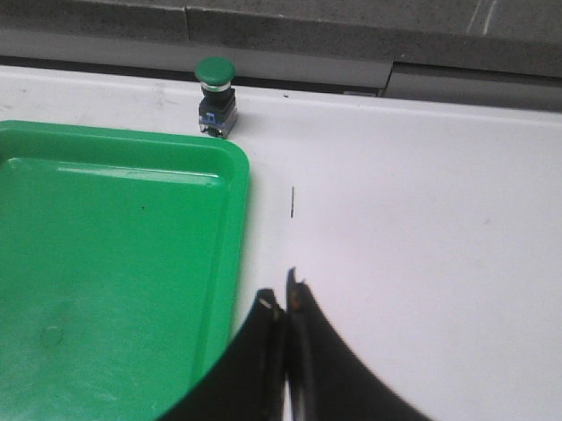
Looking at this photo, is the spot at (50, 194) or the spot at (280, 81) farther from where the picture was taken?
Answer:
the spot at (280, 81)
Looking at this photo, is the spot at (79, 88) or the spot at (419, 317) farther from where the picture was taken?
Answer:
the spot at (79, 88)
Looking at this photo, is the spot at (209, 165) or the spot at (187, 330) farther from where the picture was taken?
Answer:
the spot at (209, 165)
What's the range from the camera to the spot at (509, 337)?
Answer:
14.0 inches
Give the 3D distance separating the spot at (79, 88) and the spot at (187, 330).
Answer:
12.5 inches
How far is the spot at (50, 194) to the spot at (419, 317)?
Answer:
13.3 inches
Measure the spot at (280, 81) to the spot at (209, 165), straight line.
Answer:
6.3 inches
